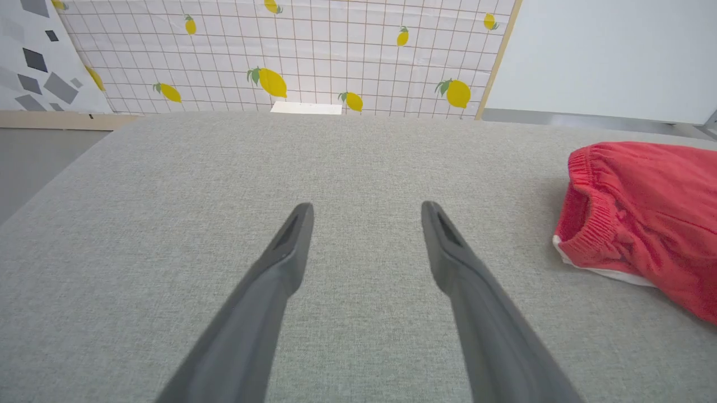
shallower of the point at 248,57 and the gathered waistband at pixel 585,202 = The gathered waistband at pixel 585,202.
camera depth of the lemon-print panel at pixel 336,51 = 0.792m.
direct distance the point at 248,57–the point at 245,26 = 0.082m.
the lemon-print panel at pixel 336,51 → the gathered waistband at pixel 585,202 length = 0.750m.
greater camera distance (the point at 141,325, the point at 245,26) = The point at 245,26.
